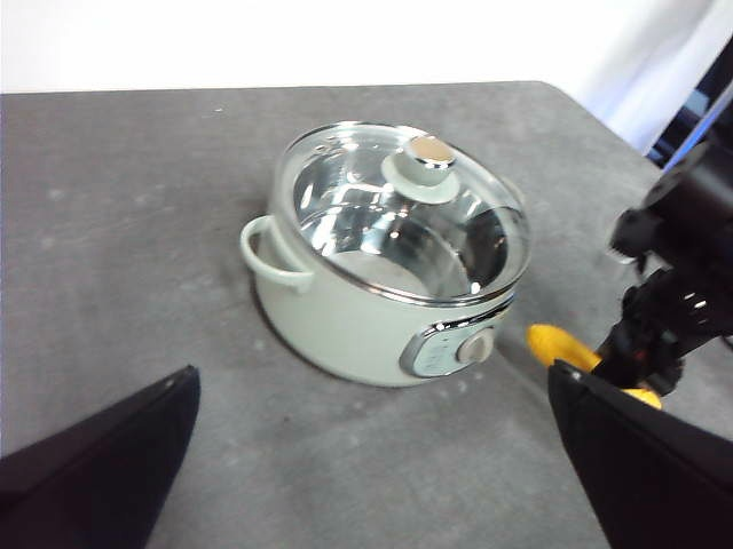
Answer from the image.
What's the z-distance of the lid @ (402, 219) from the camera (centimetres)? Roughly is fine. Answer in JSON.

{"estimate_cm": 56}

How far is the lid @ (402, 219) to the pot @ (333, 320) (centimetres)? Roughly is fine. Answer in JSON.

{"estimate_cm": 18}

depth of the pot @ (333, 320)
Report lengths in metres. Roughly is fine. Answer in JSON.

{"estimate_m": 0.41}

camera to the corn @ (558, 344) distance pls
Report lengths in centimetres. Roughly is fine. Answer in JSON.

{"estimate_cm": 50}

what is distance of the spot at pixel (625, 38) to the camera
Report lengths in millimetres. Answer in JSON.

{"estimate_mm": 1148}

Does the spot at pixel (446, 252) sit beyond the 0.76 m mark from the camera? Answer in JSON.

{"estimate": false}

